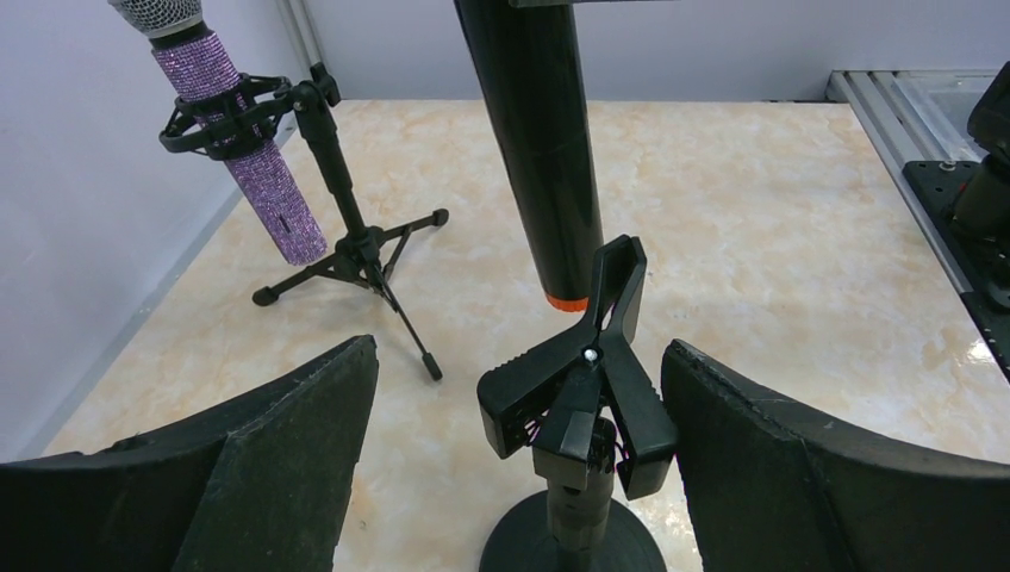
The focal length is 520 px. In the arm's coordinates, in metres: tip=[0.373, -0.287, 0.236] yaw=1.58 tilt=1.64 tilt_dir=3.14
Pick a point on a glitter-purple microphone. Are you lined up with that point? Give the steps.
Glitter-purple microphone: pixel (191, 54)
Where the gripper would land if lowered straight down: below the image
Offset right in the image ≈ -0.206 m
Offset up in the image ≈ 0.243 m
Image right, in the arm's axes = (cos(yaw), sin(yaw)) = (cos(1.58), sin(1.58)) = (-0.009, 1.000)
Image up, in the arm's axes = (-sin(yaw), cos(yaw)) = (-1.000, -0.009)
Move = offset right * image right + offset up * image up = -0.206 * (-0.009, 1.000) + 0.243 * (-1.000, -0.009) = (-0.241, -0.208) m
New position = tip + move = (0.373, -0.287) + (-0.241, -0.208) = (0.132, -0.495) m
Length of the move = sqrt((-0.241)^2 + (-0.208)^2) = 0.318 m
Lined up (within 0.02 m)? 0.318 >= 0.02, so no
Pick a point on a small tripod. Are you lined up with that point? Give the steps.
Small tripod: pixel (250, 122)
Where the gripper would land if lowered straight down: below the image
Offset right in the image ≈ -0.180 m
Offset up in the image ≈ 0.225 m
Image right, in the arm's axes = (cos(yaw), sin(yaw)) = (cos(1.58), sin(1.58)) = (-0.009, 1.000)
Image up, in the arm's axes = (-sin(yaw), cos(yaw)) = (-1.000, -0.009)
Move = offset right * image right + offset up * image up = -0.180 * (-0.009, 1.000) + 0.225 * (-1.000, -0.009) = (-0.223, -0.182) m
New position = tip + move = (0.373, -0.287) + (-0.223, -0.182) = (0.150, -0.469) m
Length of the move = sqrt((-0.223)^2 + (-0.182)^2) = 0.288 m
Lined up (within 0.02 m)? 0.288 >= 0.02, so no
